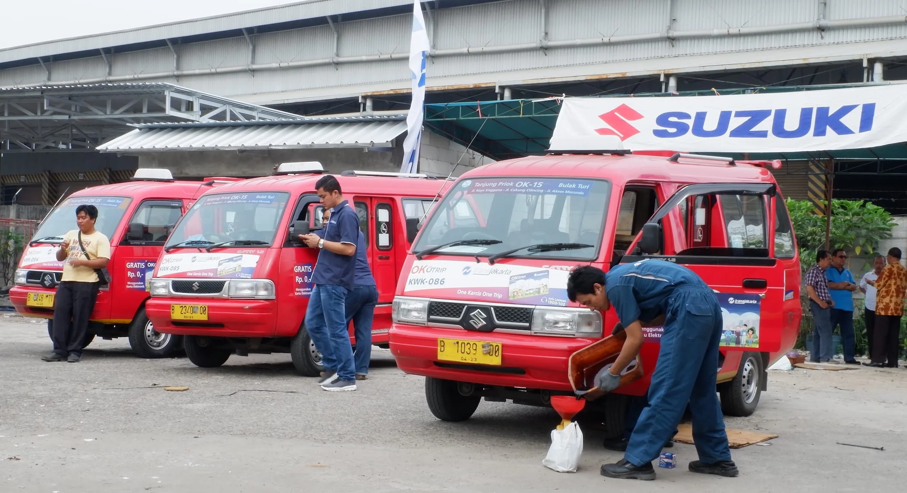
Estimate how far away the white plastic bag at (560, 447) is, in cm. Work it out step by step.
Edge pixels: (570, 422), (570, 472)
Actual span ≈ 31.3 cm
Span in the image = 472 - 422 = 50 px
Focal length ≈ 980 px
Depth = focal length * actual span / span in the image = 980 * 31.3 / 50 = 613.5 cm
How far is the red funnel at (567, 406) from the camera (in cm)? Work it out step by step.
Edge pixels: (550, 403), (585, 403)
Actual span ≈ 21.6 cm
Span in the image = 585 - 550 = 35 px
Depth = focal length * actual span / span in the image = 980 * 21.6 / 35 = 604.8 cm
